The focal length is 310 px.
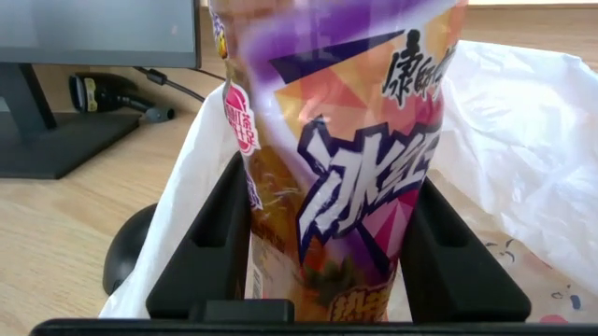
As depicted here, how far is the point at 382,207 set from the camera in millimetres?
78

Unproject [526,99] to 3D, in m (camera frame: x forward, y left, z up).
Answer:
(0.160, -0.122, 0.036)

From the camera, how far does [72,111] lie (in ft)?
1.64

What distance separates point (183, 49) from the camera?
31.9cm

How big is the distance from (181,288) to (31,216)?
282 mm

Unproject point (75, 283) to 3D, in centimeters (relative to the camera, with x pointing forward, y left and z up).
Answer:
(19.9, 14.4, -7.6)

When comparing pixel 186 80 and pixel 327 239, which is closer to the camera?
pixel 327 239

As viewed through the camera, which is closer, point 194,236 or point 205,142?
point 194,236

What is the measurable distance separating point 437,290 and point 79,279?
22.3 centimetres

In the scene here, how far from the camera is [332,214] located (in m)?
0.07

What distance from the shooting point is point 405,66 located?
0.201 feet

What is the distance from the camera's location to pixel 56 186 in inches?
12.01

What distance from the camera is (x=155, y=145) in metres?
0.40

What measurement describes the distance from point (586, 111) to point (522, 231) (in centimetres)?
7.7

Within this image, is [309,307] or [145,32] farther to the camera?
[145,32]

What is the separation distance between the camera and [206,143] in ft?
0.46

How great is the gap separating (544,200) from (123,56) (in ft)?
1.26

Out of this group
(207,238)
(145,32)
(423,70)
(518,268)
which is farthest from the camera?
(145,32)

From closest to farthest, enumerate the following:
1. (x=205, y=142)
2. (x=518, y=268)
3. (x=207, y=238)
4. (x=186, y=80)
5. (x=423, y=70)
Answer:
1. (x=423, y=70)
2. (x=207, y=238)
3. (x=205, y=142)
4. (x=518, y=268)
5. (x=186, y=80)

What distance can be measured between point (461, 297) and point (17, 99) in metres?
0.51

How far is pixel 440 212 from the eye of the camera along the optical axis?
90mm

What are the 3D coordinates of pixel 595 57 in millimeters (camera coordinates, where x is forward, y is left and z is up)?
(308, -304, 111)

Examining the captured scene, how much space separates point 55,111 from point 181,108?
0.676 feet
